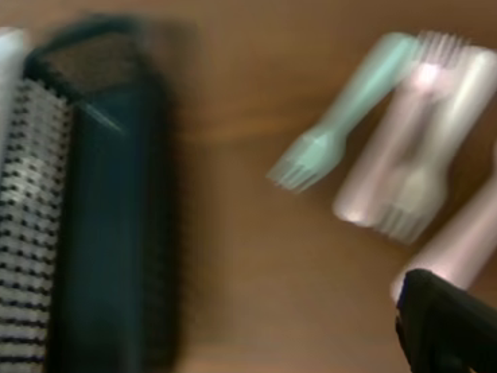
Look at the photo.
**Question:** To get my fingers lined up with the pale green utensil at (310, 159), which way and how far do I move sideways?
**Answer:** right: 0.090 m

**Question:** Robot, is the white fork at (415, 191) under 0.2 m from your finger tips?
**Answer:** no

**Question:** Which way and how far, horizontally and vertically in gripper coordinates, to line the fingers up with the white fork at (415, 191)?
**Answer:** right: 0.151 m and down: 0.085 m

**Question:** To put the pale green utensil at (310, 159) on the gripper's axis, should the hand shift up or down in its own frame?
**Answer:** down

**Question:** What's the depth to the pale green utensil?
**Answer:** 0.335 m

